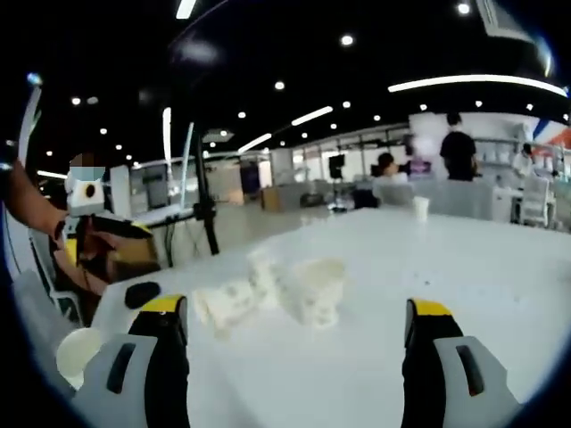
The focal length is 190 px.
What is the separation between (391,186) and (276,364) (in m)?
1.977

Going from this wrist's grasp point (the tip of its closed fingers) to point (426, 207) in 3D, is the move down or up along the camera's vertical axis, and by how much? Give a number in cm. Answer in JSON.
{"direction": "up", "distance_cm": 9.3}

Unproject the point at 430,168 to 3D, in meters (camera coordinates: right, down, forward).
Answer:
(1.989, -0.712, 2.161)

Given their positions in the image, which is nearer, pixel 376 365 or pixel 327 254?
pixel 376 365

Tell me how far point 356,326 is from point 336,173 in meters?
4.584

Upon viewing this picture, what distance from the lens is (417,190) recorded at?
0.784m

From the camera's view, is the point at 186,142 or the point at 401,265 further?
the point at 186,142

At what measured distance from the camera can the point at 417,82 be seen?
205.9 centimetres

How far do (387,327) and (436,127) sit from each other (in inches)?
194.82

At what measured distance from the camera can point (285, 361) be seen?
0.554 ft

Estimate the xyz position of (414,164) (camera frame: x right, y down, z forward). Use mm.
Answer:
(1794, -782, 2326)

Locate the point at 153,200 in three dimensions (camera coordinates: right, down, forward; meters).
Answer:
(-4.562, -0.543, 4.889)

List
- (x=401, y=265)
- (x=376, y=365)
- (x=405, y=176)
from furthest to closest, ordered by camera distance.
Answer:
(x=405, y=176), (x=401, y=265), (x=376, y=365)

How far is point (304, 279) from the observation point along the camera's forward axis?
0.725 ft

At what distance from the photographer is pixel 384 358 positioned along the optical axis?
0.149 metres

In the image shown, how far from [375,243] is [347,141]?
5.666 metres

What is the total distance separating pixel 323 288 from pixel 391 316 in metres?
0.123

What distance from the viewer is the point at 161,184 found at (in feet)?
16.080

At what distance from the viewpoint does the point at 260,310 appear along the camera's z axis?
0.272m

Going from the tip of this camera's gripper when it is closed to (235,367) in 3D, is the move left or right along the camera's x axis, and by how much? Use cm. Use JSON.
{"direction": "left", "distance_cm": 7.9}

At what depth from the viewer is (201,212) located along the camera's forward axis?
1.982 ft

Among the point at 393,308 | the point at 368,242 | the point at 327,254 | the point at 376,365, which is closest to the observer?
the point at 376,365

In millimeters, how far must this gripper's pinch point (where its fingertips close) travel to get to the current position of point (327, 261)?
125

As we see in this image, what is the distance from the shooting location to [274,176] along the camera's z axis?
556.5 centimetres

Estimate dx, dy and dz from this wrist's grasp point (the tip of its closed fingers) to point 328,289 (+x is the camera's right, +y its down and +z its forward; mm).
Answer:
(28, 27, 72)

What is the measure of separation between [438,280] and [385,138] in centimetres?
571.5
